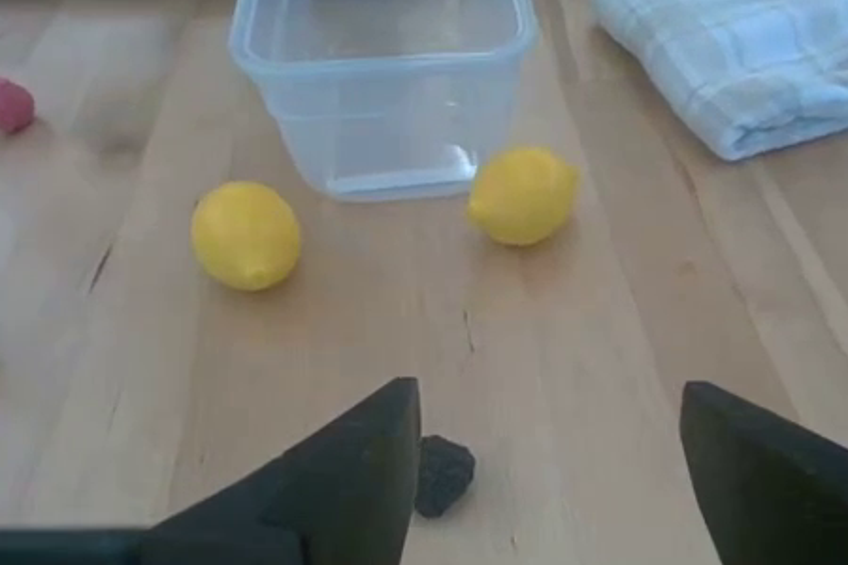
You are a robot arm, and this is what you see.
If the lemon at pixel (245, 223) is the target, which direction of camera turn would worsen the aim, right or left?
right
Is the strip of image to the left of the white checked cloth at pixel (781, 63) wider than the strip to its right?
yes
